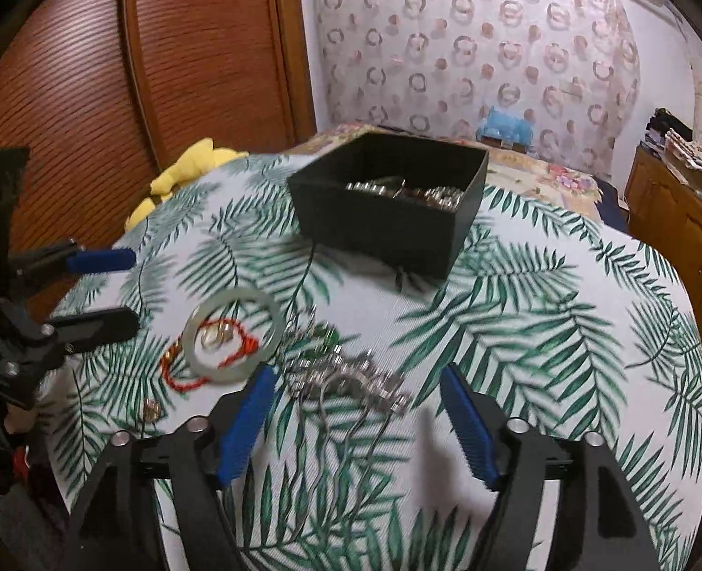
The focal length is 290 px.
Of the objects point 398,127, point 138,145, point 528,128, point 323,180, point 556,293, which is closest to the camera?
point 556,293

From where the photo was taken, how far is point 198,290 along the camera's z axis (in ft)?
0.695

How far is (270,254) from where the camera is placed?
231mm

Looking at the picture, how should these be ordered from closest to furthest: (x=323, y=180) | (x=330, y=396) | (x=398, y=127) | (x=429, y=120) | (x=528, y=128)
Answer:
(x=330, y=396)
(x=323, y=180)
(x=528, y=128)
(x=429, y=120)
(x=398, y=127)

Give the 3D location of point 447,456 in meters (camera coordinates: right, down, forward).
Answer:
(0.045, 0.080, 0.112)

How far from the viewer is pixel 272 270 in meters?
0.216

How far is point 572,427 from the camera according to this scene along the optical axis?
0.343ft

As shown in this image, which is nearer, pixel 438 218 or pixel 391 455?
pixel 391 455

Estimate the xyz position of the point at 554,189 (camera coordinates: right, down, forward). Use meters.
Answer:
(0.791, -0.384, 0.868)

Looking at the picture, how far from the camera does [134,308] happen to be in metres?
0.207

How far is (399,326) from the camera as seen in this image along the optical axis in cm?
16.8

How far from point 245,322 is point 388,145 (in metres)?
0.215

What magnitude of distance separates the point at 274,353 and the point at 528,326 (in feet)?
0.519

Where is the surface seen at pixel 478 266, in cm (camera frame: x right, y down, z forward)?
(9.4, -1.5, 19.6)

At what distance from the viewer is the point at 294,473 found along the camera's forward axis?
11.4 cm

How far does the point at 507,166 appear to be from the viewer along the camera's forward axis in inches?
39.58

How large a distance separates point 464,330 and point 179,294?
21.9 cm

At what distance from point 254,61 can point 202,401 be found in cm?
133.3

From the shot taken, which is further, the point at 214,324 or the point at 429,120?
the point at 429,120

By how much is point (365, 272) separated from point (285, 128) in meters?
1.340

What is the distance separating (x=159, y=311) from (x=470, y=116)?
2.100m

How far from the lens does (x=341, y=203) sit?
18.9 centimetres
